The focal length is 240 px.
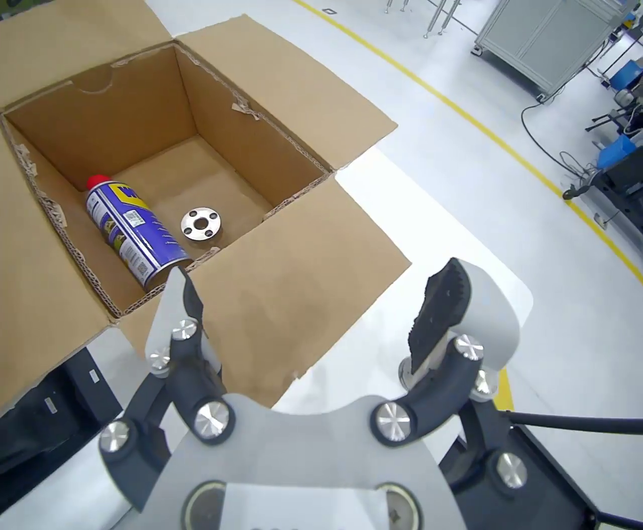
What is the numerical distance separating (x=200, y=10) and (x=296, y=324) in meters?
2.83

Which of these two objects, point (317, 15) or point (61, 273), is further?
point (317, 15)

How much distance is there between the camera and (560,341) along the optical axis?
1159 millimetres

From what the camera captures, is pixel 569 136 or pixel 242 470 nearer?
pixel 242 470

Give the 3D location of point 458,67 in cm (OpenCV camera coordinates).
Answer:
(142.6, -192.1, 224.3)

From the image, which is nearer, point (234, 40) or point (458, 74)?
point (234, 40)

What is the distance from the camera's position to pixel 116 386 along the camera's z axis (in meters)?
0.28

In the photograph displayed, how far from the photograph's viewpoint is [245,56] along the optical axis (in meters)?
0.30

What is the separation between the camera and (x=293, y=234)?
22.0cm

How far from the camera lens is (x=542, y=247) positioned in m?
1.40

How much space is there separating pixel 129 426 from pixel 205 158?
448mm

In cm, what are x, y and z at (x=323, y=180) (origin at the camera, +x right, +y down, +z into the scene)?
(0.7, -8.0, 24.9)

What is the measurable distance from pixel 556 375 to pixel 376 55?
8.745 ft

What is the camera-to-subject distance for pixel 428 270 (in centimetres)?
41.2

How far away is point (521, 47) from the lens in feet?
6.85

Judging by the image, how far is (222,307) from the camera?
18.8cm

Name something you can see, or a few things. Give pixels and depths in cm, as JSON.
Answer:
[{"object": "open cardboard box", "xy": [281, 280], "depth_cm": 20.5}, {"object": "round metal flange", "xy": [200, 224], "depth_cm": 36.0}, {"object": "red cap", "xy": [98, 180], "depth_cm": 31.6}]

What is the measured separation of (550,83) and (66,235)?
357.3cm
